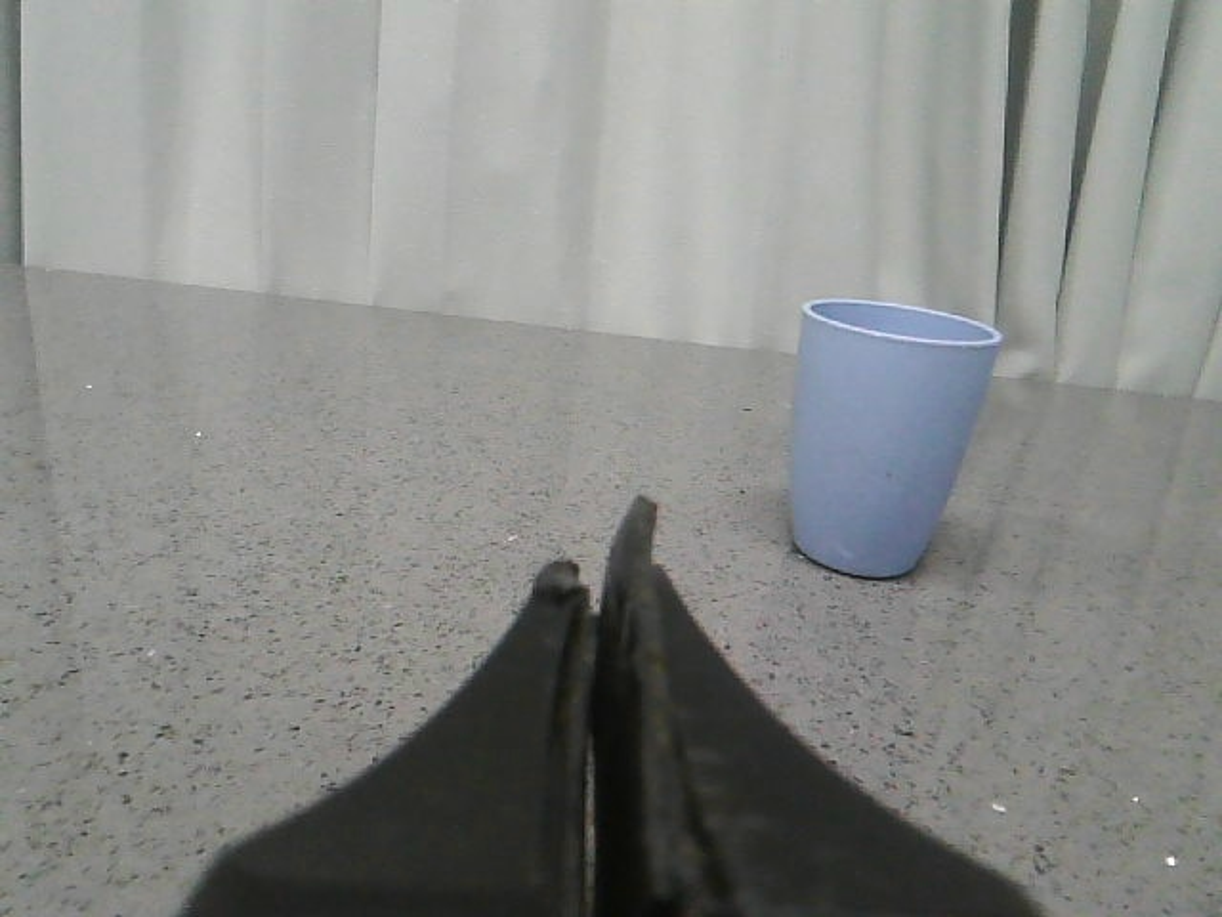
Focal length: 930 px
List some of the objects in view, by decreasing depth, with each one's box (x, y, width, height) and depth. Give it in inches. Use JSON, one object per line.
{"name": "white curtain", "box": [21, 0, 1201, 399], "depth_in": 29.1}
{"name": "blue cup", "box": [790, 300, 212, 279], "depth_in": 14.1}

